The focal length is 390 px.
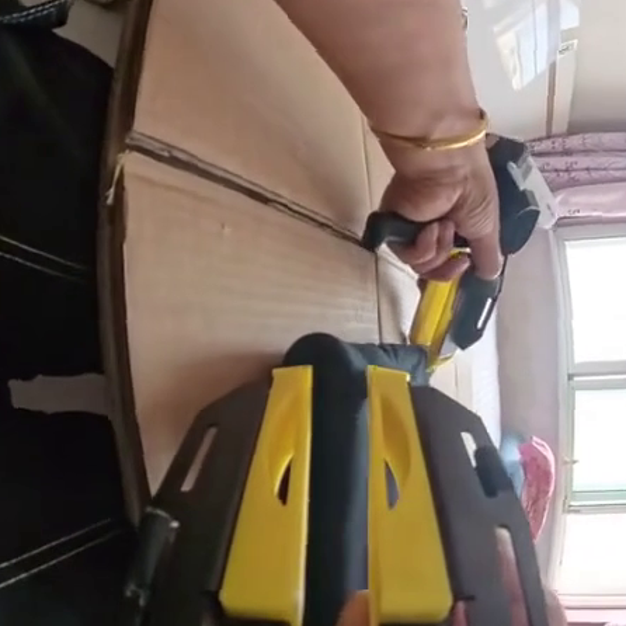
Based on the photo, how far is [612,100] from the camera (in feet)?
7.341

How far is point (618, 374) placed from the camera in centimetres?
285.6

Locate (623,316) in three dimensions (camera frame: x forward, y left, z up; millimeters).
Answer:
(2874, -2776, 67)

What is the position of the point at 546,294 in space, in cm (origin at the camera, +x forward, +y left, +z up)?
(301.6, -198.4, 21.6)

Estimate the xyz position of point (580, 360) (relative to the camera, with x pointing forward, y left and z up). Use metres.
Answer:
(3.052, -2.423, -0.355)

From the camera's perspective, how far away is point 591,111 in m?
2.436

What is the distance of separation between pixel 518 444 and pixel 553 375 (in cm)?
72.2

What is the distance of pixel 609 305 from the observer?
9.683 ft

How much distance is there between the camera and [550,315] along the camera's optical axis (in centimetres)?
299.1

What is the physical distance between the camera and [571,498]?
2.868 metres

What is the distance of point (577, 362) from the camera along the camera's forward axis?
305.8 centimetres

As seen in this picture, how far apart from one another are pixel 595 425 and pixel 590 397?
0.269m

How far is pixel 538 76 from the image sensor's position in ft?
6.946

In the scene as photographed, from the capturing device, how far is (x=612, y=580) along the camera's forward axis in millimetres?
2499

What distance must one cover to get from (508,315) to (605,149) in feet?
5.457
